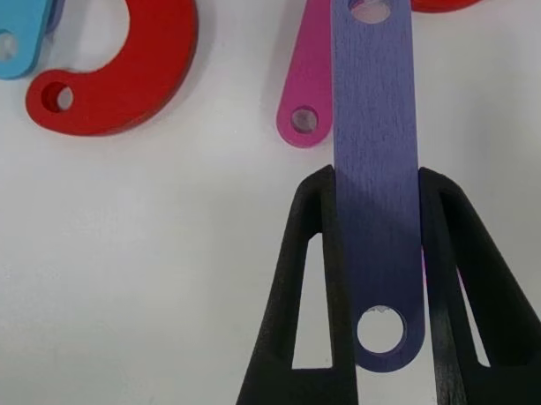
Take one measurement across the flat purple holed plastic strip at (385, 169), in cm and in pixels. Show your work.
True size ≈ 1.7 cm
Edge pixels: (335, 172), (418, 168)
Apparent size = sqrt((418 - 335)^2 + (172 - 168)^2) = 83 px
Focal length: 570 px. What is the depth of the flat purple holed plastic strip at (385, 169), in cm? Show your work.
Depth = focal length * true size / apparent size = 570 * 1.7 / 83 = 11.7 cm
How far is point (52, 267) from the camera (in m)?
0.181
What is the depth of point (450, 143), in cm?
18.9
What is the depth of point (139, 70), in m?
0.175
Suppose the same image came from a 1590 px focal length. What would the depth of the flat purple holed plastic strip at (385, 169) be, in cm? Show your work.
Depth = focal length * true size / apparent size = 1590 * 1.7 / 83 = 32.6 cm
